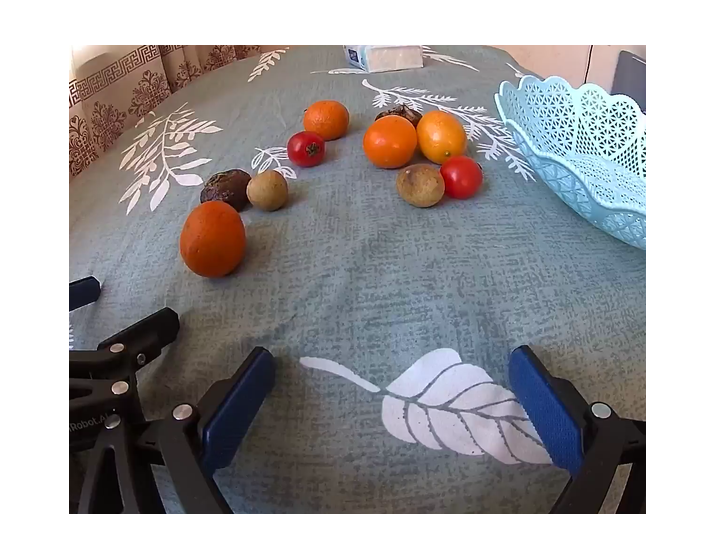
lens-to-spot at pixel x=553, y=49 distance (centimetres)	75.4
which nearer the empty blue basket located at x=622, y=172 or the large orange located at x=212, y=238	large orange
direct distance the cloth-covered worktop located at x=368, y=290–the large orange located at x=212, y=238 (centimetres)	7.8
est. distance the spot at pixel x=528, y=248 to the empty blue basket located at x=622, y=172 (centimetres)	15.8
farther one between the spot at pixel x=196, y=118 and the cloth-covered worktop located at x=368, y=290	spot at pixel x=196, y=118
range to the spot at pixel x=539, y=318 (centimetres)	10.8
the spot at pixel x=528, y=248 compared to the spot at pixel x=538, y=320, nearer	spot at pixel x=538, y=320
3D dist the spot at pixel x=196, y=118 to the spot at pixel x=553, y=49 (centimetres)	140.5
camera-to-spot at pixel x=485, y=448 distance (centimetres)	8.2
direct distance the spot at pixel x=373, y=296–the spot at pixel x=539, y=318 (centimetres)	7.5
